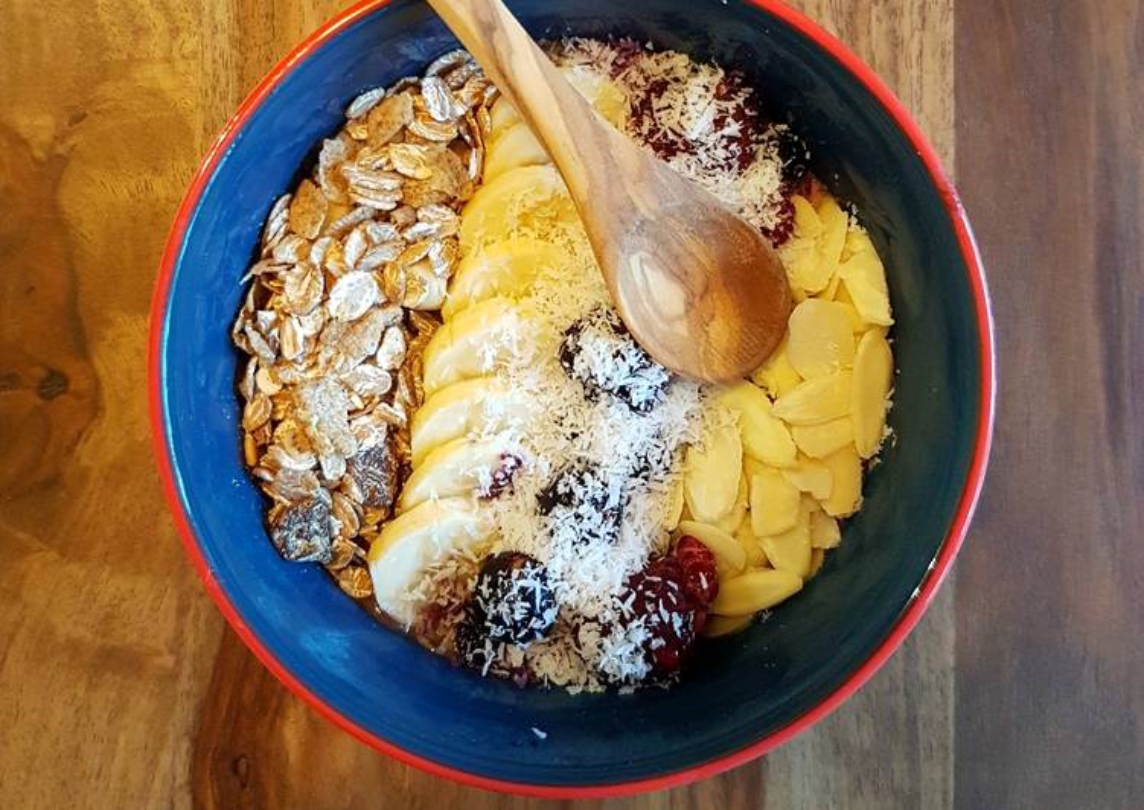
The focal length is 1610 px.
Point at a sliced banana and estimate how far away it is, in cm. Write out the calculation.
Pixel: (419, 550)
Edges: (375, 597), (466, 501)
Size in the image = √((466 − 375)² + (597 − 501)²) = 132 px
Physical size ≈ 2.4 cm
Distance = focal length × physical size ÷ size in the image = 1610 × 2.4 ÷ 132 = 29.3 cm
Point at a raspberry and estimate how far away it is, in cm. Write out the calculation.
Pixel: (674, 602)
Edges: (655, 672), (689, 536)
Size in the image = √((689 − 655)² + (672 − 536)²) = 140 px
Physical size ≈ 2.5 cm
Distance = focal length × physical size ÷ size in the image = 1610 × 2.5 ÷ 140 = 28.8 cm
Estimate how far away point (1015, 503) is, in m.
0.301
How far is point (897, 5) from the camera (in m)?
0.301
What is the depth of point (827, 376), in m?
0.291
